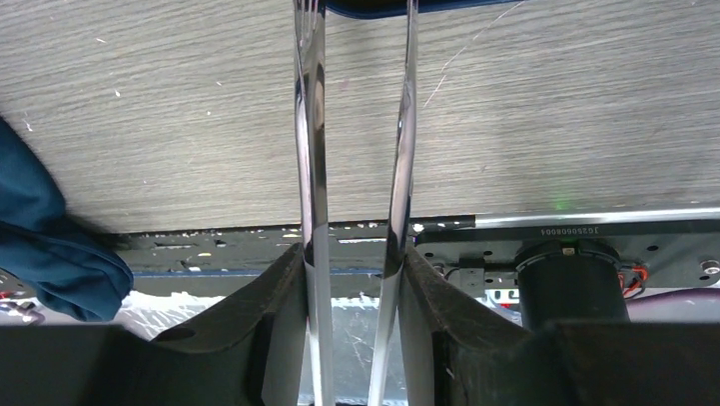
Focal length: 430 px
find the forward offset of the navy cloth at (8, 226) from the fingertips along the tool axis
0.099 m
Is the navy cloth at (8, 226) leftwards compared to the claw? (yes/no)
yes
